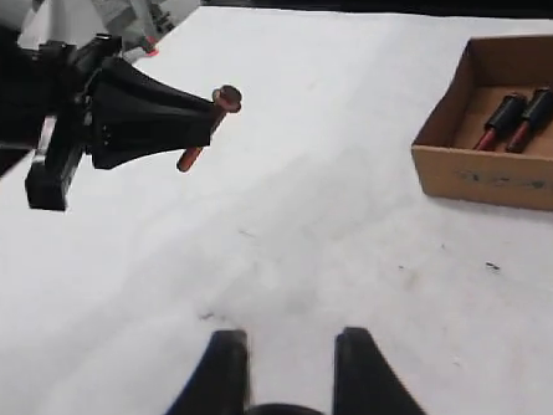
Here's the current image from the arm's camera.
how much farther is the surface at <174, 257> compared to the surface at <198, 145>
Options: 31.5 centimetres | 16.2 centimetres
16.2 centimetres
Which lies at a shorter distance from the camera: the surface at <531, 375> or the surface at <523, 80>?
Options: the surface at <523, 80> | the surface at <531, 375>
the surface at <531, 375>
The surface at <281, 165> — depth?
Options: 56.9 centimetres | 29.7 centimetres
56.9 centimetres
What's the distance to the surface at <286, 267> from the camera position?
Options: 93.5 centimetres | 47.7 centimetres
47.7 centimetres
For the log: distance between the surface at <531, 375> and the surface at <523, 80>?
Options: 27.7 centimetres | 15.2 centimetres
27.7 centimetres
Distance, the surface at <460, 10> to the surface at <286, 267>?
Options: 42.2 centimetres | 69.6 centimetres
42.2 centimetres
